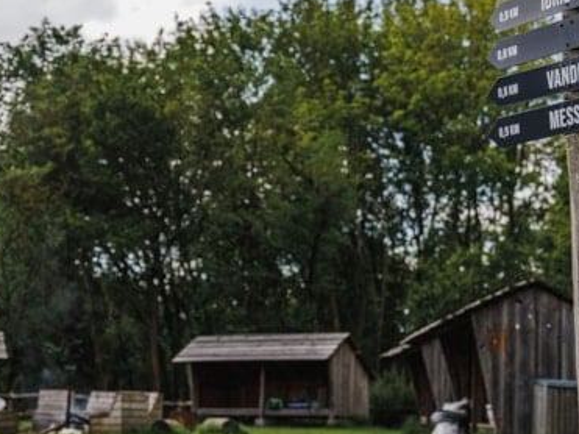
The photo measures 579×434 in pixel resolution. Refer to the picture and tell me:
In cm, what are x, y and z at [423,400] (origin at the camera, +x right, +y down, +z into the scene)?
(343, 469, 2934)

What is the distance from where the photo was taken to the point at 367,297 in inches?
1887

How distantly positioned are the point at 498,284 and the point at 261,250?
953cm

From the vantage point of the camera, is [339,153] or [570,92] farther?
[339,153]

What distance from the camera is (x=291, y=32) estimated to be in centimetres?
4656

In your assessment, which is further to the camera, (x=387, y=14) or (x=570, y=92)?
(x=387, y=14)

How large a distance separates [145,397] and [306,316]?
18905 mm

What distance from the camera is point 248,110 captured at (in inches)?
1666

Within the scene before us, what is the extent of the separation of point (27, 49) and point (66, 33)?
5.70ft

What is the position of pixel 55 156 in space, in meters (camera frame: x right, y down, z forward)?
(-8.41, -2.16, 40.91)

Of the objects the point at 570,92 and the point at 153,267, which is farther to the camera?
the point at 153,267

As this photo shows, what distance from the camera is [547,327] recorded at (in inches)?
819

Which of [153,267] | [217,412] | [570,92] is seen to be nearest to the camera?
[570,92]

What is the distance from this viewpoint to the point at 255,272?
44244 millimetres

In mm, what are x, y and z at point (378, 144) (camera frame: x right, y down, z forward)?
(3522, -2875, 45501)

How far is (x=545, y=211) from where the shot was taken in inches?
1710

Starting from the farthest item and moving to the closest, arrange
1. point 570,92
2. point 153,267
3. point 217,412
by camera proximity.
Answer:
point 153,267 → point 217,412 → point 570,92

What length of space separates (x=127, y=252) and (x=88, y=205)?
2.29 metres

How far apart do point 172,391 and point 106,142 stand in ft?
34.6

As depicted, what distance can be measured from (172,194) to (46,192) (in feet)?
16.9

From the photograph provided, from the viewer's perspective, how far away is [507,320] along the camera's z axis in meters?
21.0

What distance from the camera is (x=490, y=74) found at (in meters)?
41.9

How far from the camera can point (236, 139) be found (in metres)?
42.4
